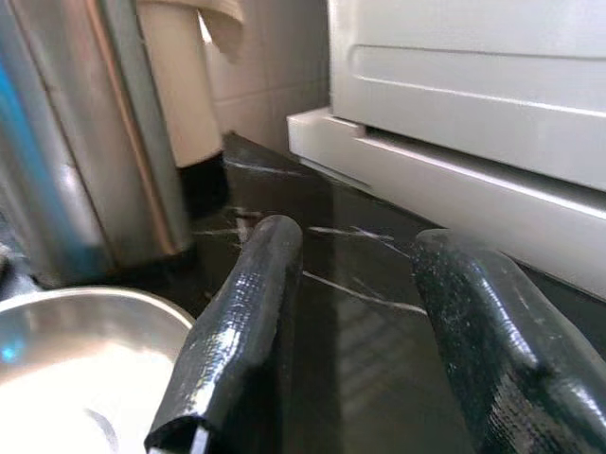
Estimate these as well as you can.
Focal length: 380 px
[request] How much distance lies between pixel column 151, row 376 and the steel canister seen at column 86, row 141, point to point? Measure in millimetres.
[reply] Looks like 144 mm.
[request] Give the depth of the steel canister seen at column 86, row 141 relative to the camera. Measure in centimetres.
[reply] 22.7 cm, roughly.
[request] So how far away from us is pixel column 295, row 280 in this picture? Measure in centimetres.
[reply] Roughly 7.6 cm from the viewpoint.
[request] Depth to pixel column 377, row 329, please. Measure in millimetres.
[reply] Its depth is about 211 mm.
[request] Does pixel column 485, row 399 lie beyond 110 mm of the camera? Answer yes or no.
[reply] No.
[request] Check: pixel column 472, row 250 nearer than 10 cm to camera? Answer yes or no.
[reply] Yes.
